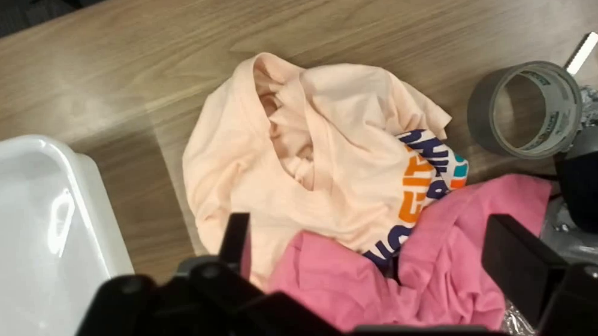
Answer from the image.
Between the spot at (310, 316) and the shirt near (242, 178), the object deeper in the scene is the shirt near (242, 178).
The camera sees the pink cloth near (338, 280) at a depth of 39.2 cm.
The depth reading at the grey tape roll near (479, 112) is 41.9 cm.
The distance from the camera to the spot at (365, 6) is 43.1 cm.
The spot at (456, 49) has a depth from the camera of 43.9 cm.
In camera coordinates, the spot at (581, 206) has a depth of 41.1 cm.
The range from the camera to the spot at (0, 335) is 46.0 cm.
